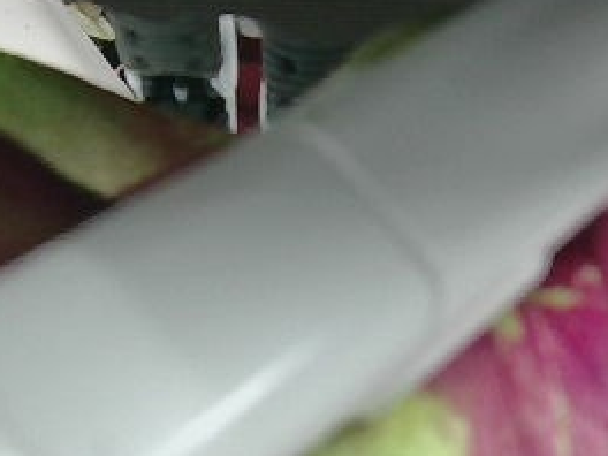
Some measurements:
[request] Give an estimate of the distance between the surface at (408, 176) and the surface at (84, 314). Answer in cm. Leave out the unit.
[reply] 2.4
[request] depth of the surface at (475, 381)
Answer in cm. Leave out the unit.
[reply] 8.3
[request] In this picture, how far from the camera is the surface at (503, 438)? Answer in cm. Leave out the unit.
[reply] 8.2
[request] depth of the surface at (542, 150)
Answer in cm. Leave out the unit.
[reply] 7.7
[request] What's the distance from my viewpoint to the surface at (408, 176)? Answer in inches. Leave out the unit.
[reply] 2.9
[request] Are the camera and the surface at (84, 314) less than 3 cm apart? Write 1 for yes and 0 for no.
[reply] 0
